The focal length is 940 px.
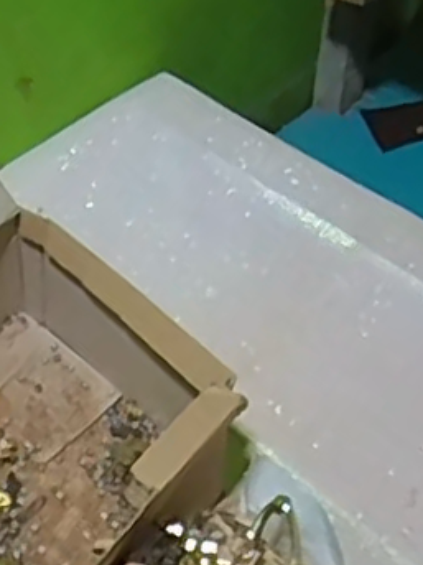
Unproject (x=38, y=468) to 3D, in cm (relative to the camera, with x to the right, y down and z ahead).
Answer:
(-10.9, 11.6, 59.7)

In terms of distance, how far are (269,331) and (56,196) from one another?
0.201m

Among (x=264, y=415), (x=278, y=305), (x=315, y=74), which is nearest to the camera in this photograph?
(x=264, y=415)

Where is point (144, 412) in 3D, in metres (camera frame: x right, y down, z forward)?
(-0.045, 0.084, 0.625)

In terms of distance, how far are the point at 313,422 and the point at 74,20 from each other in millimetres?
376

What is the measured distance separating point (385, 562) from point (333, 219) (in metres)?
0.263

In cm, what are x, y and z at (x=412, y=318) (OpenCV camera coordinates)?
(14.2, 2.4, 68.5)

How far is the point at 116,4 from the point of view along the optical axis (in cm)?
78.9

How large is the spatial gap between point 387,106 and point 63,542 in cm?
65.4

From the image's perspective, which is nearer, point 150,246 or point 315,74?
point 150,246

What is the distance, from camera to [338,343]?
674 mm

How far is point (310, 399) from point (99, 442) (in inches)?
5.72

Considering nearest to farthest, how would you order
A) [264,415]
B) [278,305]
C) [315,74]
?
[264,415]
[278,305]
[315,74]

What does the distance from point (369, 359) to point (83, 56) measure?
1.155 feet

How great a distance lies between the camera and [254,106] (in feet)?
3.235

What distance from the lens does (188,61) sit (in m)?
0.885

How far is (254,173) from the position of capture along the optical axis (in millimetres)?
766

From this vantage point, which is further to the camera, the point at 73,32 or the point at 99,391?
the point at 73,32

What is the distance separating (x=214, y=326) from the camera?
2.245 ft

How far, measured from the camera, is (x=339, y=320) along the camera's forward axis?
0.688 meters

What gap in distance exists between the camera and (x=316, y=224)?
2.415ft

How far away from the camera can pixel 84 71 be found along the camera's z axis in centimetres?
80.2
